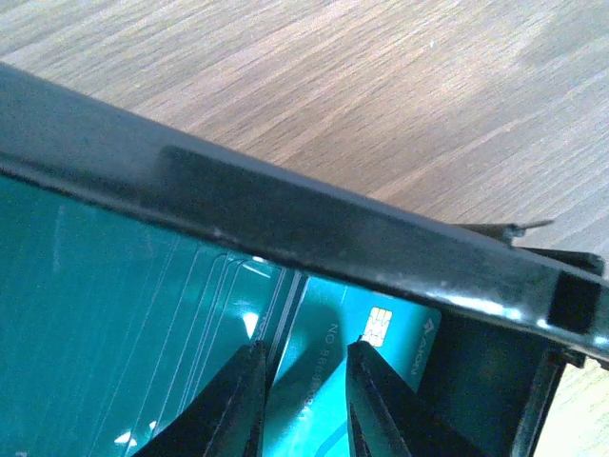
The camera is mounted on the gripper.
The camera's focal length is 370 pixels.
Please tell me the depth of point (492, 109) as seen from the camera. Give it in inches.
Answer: Approximately 5.1 inches.
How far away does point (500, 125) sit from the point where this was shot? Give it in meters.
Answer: Approximately 0.131 meters.
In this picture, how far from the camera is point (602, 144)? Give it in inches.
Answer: Approximately 5.5 inches.
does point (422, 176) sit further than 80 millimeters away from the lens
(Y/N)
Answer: Y.
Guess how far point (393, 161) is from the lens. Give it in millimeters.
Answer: Approximately 124 millimeters.
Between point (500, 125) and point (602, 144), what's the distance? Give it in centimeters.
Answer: Approximately 4.5 centimeters.
